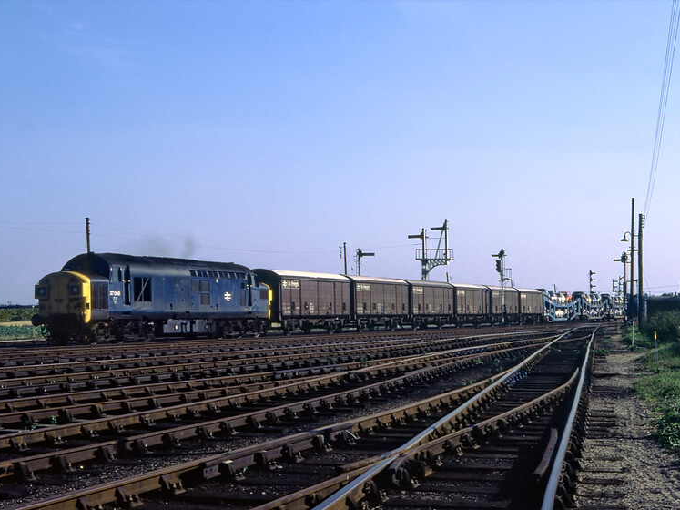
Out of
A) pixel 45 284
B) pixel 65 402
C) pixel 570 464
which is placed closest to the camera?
pixel 570 464

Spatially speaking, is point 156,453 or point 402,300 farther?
point 402,300

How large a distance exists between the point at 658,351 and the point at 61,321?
21441mm

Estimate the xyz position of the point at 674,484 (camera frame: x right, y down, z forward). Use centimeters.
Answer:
(337, 230, 747)

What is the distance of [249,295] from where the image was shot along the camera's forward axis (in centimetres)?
3522

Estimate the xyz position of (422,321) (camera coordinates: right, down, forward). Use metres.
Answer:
(5.88, 4.75, 53.14)

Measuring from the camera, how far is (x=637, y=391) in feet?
51.4

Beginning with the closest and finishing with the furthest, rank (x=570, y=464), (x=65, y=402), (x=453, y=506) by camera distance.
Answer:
(x=453, y=506), (x=570, y=464), (x=65, y=402)

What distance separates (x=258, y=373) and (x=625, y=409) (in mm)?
7553

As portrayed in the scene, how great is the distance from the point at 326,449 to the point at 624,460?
3458mm

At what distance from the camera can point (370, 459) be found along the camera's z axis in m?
7.29

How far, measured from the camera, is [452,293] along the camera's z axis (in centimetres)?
5624

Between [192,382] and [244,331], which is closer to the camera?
[192,382]

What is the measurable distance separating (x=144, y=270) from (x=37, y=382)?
13708 millimetres

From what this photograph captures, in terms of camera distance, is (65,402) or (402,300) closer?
(65,402)

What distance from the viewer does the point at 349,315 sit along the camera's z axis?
4481 cm

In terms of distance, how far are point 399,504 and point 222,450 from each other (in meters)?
3.19

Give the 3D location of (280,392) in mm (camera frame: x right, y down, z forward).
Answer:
(-1099, 2565, 13987)

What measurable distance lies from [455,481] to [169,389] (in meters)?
7.93

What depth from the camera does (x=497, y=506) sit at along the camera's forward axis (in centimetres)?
626

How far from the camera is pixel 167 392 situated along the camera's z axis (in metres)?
14.1

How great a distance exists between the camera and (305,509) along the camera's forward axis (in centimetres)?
592

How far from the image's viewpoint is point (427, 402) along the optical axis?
12.1m
